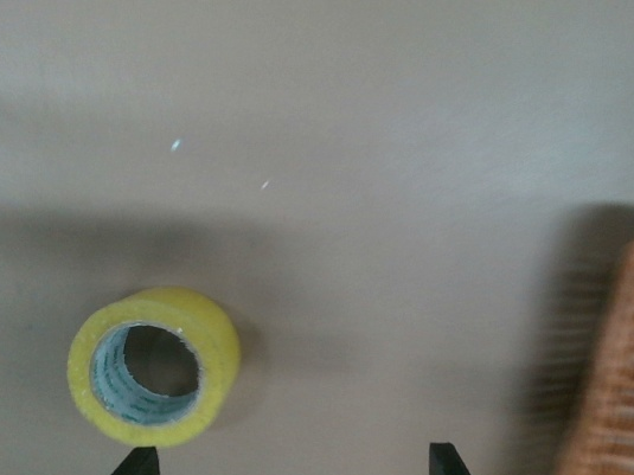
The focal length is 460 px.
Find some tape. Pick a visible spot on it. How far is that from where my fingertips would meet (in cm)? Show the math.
Where the fingertips would meet: pixel (295, 453), depth ≈ 16.4 cm
Tape: pixel (141, 415), depth ≈ 32.5 cm
Forward = object depth - fingertip depth = 32.5 - 16.4 = 16.1 cm
Right of the fingertips ≈ -12.0 cm
Down from the fingertips ≈ 3.2 cm
Straight-line distance = sqrt(forward^2 + right^2 + down^2) = sqrt(16.1^2 + (-12.0)^2 + 3.2^2) = 20.3 cm
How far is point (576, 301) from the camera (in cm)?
32.9
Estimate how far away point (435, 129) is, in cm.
31.3
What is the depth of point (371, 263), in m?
0.332
